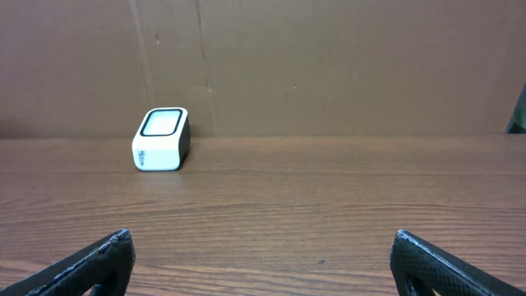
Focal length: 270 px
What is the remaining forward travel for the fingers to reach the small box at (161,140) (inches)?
15.1 inches
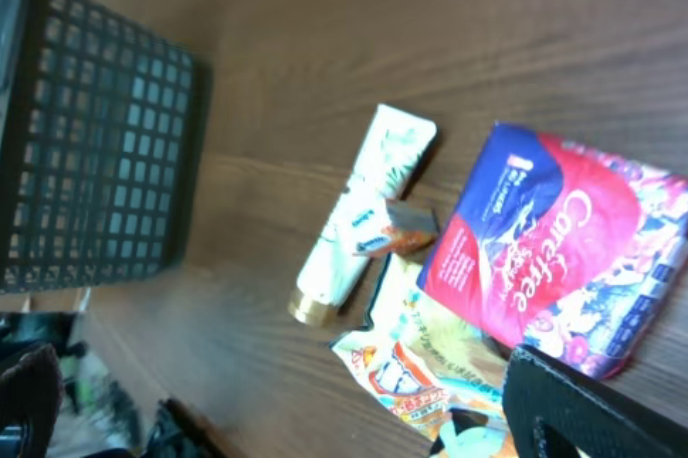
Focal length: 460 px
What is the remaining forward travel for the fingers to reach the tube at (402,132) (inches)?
12.4 inches
